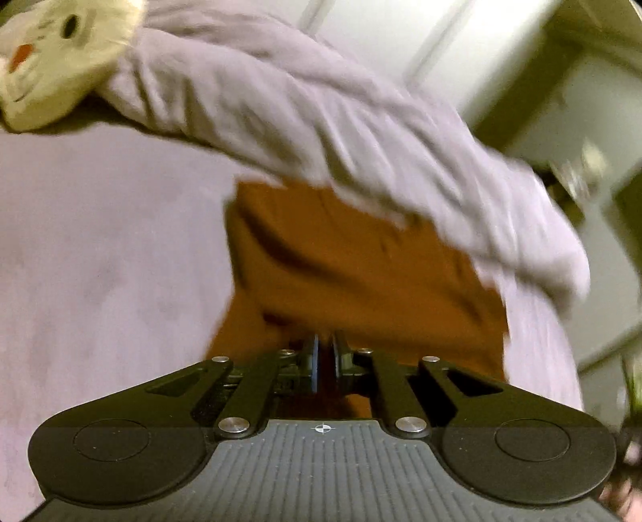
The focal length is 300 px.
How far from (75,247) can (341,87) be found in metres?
0.532

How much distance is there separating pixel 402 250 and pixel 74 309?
43.3 cm

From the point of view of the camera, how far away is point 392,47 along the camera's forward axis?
1.594 metres

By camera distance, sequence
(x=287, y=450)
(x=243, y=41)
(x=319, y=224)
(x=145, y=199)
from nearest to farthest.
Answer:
(x=287, y=450) → (x=145, y=199) → (x=319, y=224) → (x=243, y=41)

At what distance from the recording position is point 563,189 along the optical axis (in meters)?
1.603

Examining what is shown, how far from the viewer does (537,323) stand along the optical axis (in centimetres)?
55.4

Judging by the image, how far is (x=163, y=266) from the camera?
0.917ft

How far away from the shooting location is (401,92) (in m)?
0.581

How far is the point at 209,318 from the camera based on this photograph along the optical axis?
272 mm

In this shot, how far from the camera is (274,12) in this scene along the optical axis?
1446 mm

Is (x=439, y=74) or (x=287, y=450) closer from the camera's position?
(x=287, y=450)

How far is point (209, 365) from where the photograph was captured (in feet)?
0.294

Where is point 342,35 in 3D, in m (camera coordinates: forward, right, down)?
(1.567, 0.141, -1.532)

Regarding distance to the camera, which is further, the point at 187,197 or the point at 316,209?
the point at 316,209

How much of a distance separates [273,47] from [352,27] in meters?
1.563

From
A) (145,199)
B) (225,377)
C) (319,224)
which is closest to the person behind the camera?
(225,377)

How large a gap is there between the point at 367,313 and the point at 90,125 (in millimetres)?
505

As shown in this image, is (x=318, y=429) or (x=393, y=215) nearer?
(x=318, y=429)

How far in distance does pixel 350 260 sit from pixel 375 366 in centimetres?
29.9

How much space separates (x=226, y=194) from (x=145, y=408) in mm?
356

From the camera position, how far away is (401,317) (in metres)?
0.368

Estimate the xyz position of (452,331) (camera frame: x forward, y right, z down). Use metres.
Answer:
(0.394, 0.188, 0.096)

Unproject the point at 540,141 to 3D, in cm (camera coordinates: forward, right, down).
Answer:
(217.0, 215.0, -121.4)
